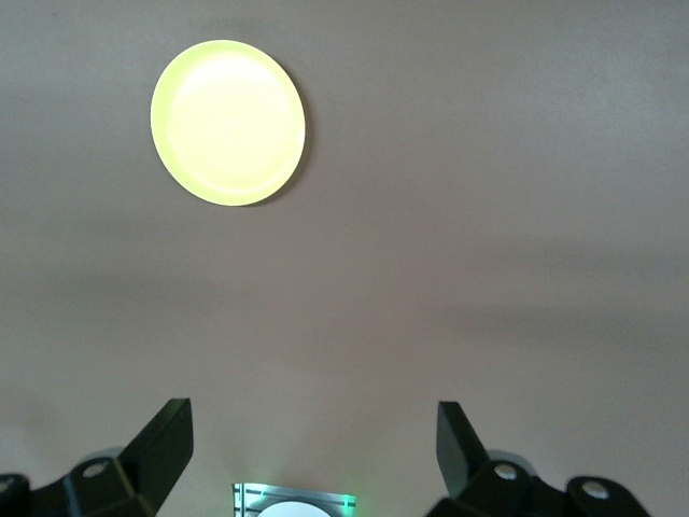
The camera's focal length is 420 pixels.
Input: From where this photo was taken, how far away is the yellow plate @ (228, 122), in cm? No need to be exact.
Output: 50 cm
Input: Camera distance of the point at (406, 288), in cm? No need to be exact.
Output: 54 cm
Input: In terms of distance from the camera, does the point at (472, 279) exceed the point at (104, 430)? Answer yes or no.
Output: no
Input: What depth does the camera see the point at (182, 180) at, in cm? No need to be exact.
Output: 51 cm
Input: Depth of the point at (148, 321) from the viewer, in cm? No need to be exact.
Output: 59 cm
